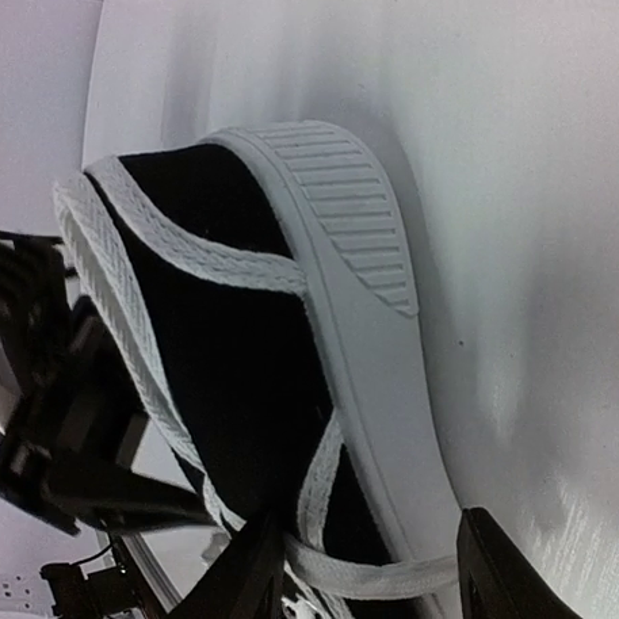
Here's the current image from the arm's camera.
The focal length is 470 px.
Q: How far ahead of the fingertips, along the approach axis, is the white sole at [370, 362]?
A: 30 millimetres
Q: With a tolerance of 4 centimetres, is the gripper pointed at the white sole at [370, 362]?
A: yes
